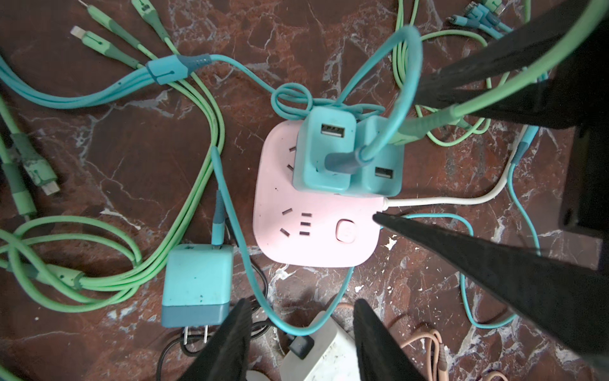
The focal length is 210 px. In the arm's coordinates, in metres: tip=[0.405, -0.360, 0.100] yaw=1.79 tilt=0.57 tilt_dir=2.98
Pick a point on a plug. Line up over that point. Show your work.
Plug: pixel (326, 132)
Where the gripper would land: (276, 260)
Offset right in the picture ~ 0.015 m
Offset up in the picture ~ 0.079 m
Picture right, in the arm's axes = (cos(yaw), sin(yaw)) = (cos(1.79), sin(1.79)) = (-0.217, 0.976)
Picture up, in the arm's axes = (-sin(yaw), cos(yaw)) = (-0.976, -0.217)
Move = offset right * picture right + offset up * picture up = 0.015 * (-0.217, 0.976) + 0.079 * (-0.976, -0.217) = (-0.080, -0.003) m
Goal = tip + move = (0.405, -0.360) + (-0.080, -0.003) = (0.325, -0.363) m
Length of the move = sqrt((-0.080)**2 + (-0.003)**2) = 0.080 m
Lined up to begin with (within 0.02 m)? 0.080 >= 0.02, so no
